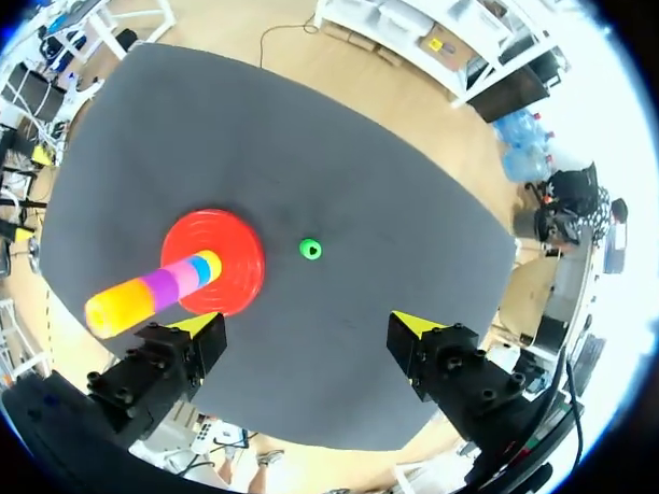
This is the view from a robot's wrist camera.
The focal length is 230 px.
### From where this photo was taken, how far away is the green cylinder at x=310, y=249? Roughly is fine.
318 millimetres

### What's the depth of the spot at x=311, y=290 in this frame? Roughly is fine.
363 millimetres

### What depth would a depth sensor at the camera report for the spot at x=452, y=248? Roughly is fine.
416 millimetres

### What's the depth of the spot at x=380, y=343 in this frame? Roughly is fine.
395 millimetres

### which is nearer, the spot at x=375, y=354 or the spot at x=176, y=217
the spot at x=176, y=217

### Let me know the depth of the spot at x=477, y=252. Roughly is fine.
433 millimetres

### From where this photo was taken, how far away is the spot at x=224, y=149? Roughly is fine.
318 millimetres

